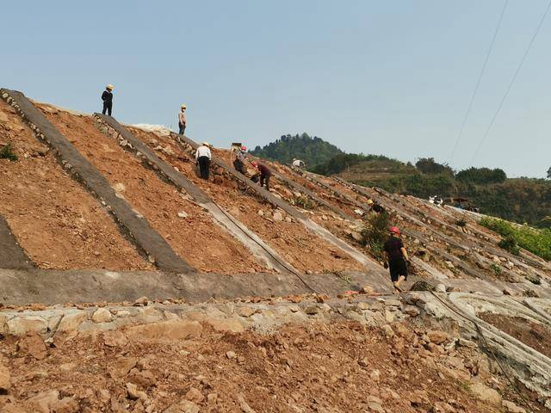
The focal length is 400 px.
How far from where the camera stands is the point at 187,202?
9.72 m

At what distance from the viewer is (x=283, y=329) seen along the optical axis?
5.02 m

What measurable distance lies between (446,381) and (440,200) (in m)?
24.2

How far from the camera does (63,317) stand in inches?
153

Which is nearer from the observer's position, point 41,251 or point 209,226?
point 41,251

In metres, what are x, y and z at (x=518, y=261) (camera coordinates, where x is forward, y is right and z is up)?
(17.08, 10.41, -2.38)

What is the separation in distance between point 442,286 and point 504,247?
13077 millimetres

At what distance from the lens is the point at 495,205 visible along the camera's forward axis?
160ft

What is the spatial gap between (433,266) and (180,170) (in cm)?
838

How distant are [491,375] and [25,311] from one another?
585 centimetres

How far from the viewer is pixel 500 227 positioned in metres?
22.8

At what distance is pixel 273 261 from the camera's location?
8609 mm

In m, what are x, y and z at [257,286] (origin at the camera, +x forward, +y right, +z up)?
(7.44, -0.33, -1.48)

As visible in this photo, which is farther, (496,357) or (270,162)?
(270,162)

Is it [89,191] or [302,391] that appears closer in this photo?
[302,391]

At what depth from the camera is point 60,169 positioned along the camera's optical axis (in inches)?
337

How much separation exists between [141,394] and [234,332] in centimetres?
158

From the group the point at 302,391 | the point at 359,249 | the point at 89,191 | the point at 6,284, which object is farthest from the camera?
the point at 359,249

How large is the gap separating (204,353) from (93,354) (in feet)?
3.37

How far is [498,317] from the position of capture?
23.5 feet

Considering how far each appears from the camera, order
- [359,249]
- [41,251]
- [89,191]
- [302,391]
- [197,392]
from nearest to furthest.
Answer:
[197,392]
[302,391]
[41,251]
[89,191]
[359,249]

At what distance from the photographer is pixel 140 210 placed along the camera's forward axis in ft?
27.5

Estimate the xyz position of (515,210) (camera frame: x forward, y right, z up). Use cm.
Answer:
(4884, 2934, -47)
